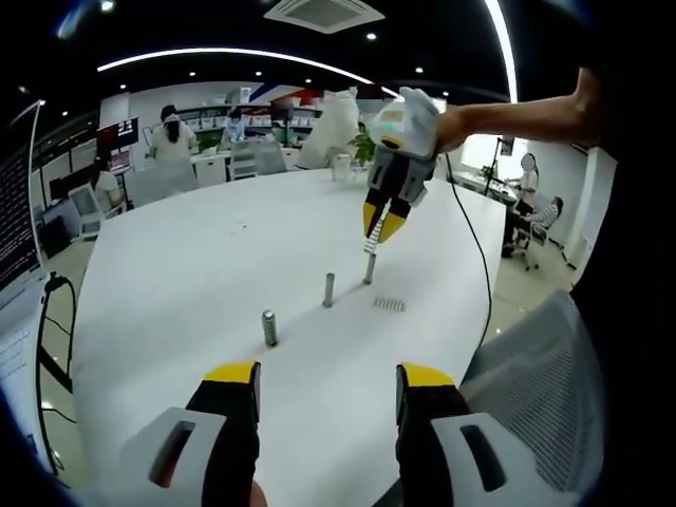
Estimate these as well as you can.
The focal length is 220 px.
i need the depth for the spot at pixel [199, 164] 230.2 centimeters.
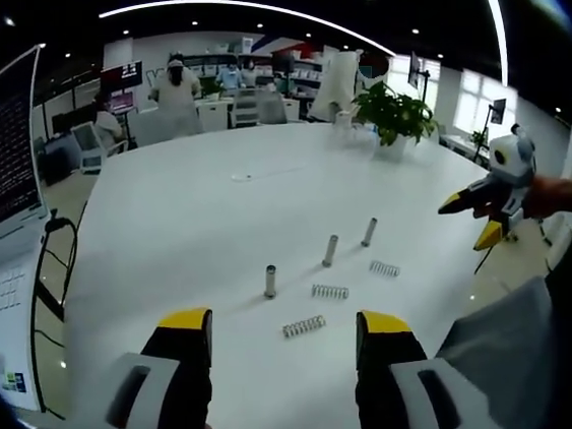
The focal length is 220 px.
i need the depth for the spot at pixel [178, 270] 30.6 centimeters.
